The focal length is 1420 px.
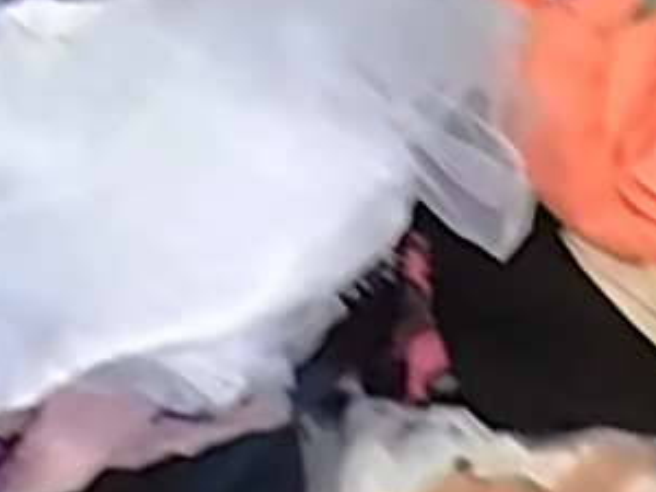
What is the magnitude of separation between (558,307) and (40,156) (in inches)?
10.32

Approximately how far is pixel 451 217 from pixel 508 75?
12.7 cm

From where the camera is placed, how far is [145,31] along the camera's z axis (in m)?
0.608

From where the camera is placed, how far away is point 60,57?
2.067 ft

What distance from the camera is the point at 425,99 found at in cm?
60.3

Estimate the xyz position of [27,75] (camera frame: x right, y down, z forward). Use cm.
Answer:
(-13.3, -7.6, 62.1)

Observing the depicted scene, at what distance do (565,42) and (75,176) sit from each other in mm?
286

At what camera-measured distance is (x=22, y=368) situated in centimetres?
57.1

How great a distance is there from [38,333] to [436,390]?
0.221 metres

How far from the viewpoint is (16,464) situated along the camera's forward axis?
60.1 centimetres

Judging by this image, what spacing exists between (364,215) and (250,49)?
86mm

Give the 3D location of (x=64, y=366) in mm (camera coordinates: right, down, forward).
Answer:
(-107, 49, 568)

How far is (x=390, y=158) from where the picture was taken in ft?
1.995

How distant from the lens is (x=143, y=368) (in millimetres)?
554

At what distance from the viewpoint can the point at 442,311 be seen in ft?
2.355

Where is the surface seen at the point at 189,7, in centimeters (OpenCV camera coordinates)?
(-5.9, -10.0, 59.8)

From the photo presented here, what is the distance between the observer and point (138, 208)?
587 mm

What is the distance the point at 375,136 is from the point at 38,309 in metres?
0.157
